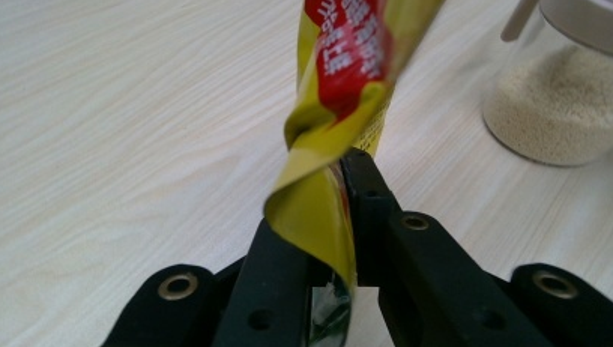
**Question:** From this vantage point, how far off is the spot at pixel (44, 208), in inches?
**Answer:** Estimated at 7.5 in.

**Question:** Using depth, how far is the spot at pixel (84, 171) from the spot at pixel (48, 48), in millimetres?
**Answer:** I'd say 160 mm.

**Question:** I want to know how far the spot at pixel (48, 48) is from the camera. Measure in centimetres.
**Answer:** I'd estimate 28.5 cm.

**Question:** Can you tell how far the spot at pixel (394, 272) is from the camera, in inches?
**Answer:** About 3.0 in.

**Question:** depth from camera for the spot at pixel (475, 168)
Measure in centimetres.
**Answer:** Around 20.1 cm.

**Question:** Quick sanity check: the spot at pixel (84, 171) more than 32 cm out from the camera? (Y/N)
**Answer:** N

